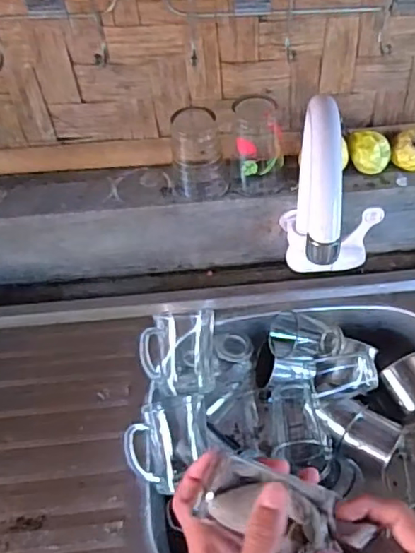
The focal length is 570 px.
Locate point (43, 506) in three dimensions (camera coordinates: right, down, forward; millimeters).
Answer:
(-165, 237, 603)

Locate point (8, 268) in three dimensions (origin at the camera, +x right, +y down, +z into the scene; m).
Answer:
(-0.242, -0.010, 0.734)

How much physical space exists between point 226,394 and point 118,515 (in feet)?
0.678

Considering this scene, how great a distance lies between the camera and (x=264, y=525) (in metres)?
0.336

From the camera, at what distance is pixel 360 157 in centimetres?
64.5

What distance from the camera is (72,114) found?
669mm

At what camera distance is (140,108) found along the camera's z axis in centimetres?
66.2

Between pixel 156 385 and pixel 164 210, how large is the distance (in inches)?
8.01

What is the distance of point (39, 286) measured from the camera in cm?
76.6

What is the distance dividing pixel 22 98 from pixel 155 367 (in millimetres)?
332

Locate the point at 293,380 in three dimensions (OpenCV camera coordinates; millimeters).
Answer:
(111, 132, 710)

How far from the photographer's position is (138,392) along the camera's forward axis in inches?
26.38

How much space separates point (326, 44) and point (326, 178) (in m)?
0.304

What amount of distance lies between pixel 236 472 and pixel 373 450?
13.32 inches

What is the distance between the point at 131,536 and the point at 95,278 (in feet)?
1.049

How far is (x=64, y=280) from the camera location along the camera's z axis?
2.526 feet

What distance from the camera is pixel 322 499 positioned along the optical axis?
1.200 ft

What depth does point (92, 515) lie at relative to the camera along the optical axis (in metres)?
0.592
